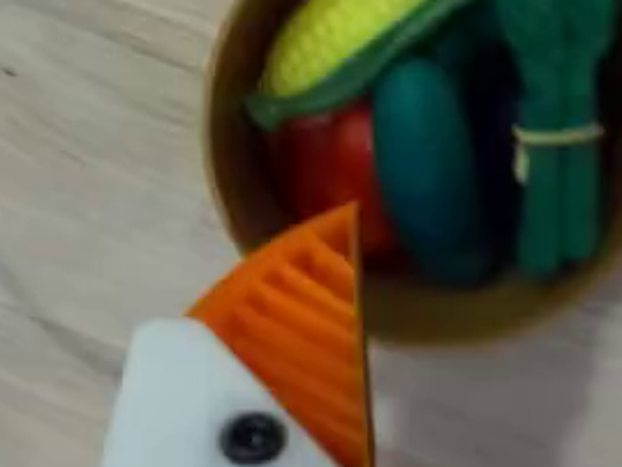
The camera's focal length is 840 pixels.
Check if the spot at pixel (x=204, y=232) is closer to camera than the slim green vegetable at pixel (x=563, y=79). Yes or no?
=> no
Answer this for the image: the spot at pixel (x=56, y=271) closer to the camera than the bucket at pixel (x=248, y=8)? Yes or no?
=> no
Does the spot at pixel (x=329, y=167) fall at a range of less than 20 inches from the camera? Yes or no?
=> yes
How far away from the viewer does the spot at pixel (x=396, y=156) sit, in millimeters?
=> 271 millimeters
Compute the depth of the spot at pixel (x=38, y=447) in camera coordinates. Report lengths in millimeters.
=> 377 millimeters
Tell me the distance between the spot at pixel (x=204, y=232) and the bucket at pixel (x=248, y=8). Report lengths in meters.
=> 0.127 meters
